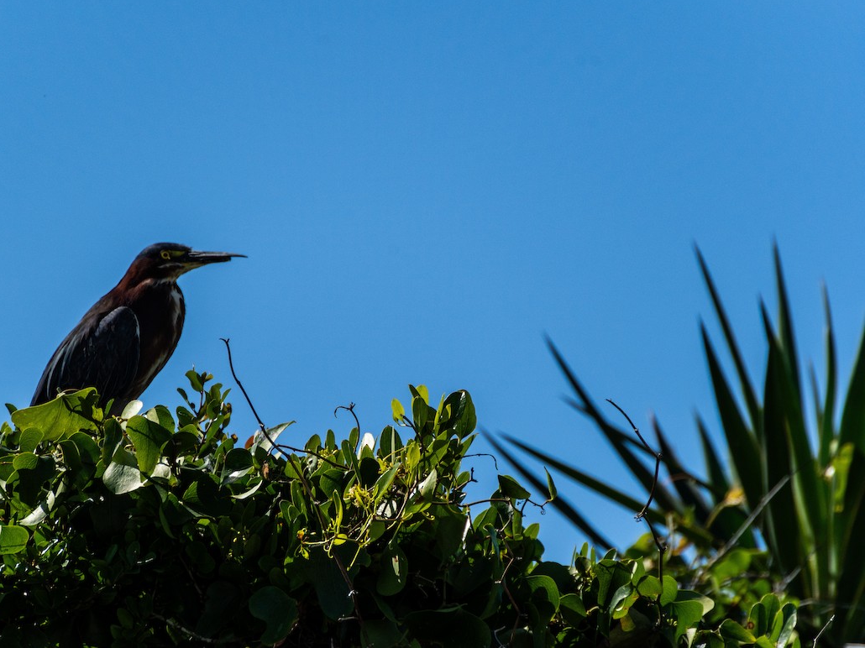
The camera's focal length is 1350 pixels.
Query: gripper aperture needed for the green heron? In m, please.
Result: The true width of the green heron is 0.10 meters.
